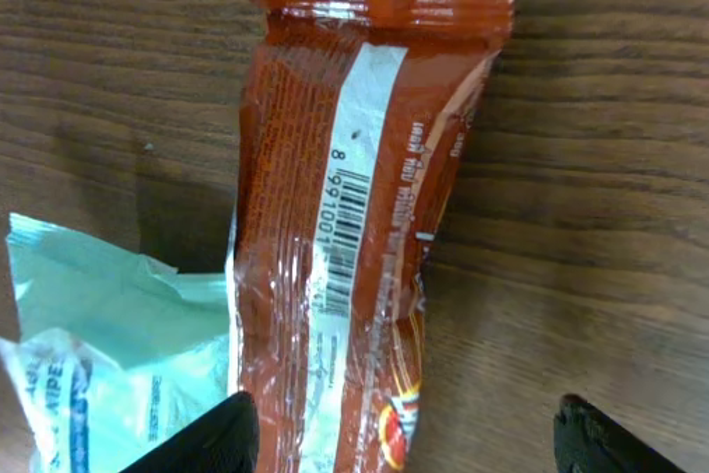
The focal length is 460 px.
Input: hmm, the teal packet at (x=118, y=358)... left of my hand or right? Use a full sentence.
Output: Relative to my fingers, the teal packet at (x=118, y=358) is on my left.
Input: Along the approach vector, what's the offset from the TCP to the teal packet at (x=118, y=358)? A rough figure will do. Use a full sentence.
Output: In the gripper's forward direction, the gap from the tips to the teal packet at (x=118, y=358) measures 0.02 m.
